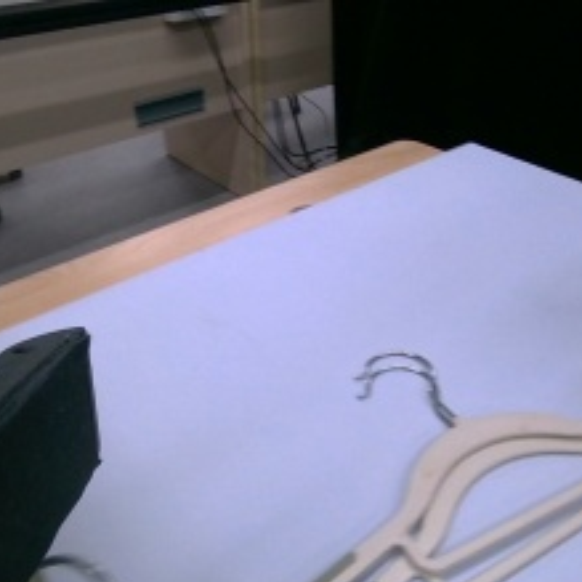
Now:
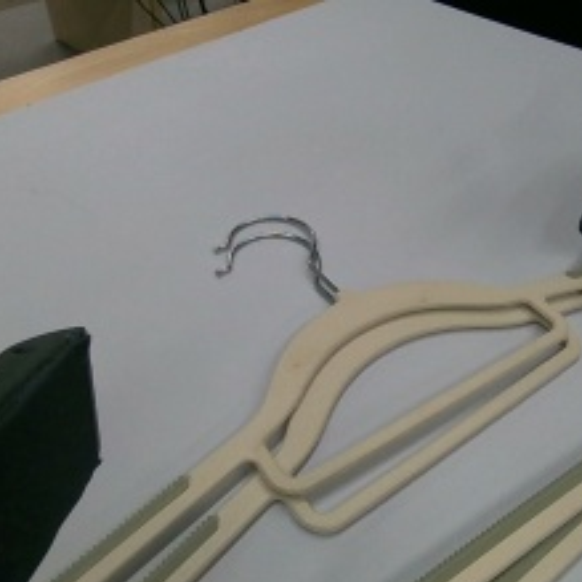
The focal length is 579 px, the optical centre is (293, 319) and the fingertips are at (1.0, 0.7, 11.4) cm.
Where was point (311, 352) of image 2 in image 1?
[438, 464]
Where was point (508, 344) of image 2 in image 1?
out of view
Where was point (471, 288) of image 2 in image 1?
[562, 420]
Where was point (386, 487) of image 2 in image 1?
[501, 572]
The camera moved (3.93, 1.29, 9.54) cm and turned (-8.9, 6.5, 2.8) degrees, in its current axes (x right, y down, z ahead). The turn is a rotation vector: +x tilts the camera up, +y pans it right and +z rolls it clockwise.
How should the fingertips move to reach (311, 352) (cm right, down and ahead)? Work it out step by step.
In image 1: (438, 464)
Lens distortion: small
Without the rotation = (438, 464) rotated by (8.9, -6.5, -2.8) degrees = (371, 364)
Parallax in x = 371 - 311 = 60 px
Pixels from centre = 371 - 293 = 78 px
Depth = (focal length · move right - pixels from centre · move ahead) / parallax = (579 · 3.93 - 78 · 9.54) / 60 = (2275.47 - 744.12) / 60 = 1531.35 / 60 = 25.5 cm
Right of the camera = (x - centre x) · depth / focal length = (311 - 293) · 25.5 / 579 = 0.8 cm
Down from the camera = (y - centre y) · depth / focal length = (352 - 319) · 25.5 / 579 = 1.5 cm
From the fingertips = (right, down, depth) - fingertips = (0.8, 1.5, 25.5) - (1.0, 0.7, 11.4) = (-0.2, 0.8, 14.1) cm
Is that point where the fingertips would close? no
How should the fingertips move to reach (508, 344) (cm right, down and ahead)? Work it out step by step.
In image 1: out of view, so can't triangulate
Estimated depth ≈ 26.2 cm
Right of the camera = (x - centre x) · depth / focal length = (508 - 293) · 26.2 / 579 = 9.7 cm
Down from the camera = (y - centre y) · depth / focal length = (344 - 319) · 26.2 / 579 = 1.1 cm
From the fingertips = (right, down, depth) - fingertips = (9.7, 1.1, 26.2) - (1.0, 0.7, 11.4) = (8.7, 0.4, 14.8) cm
Is that point where the fingertips would close? no
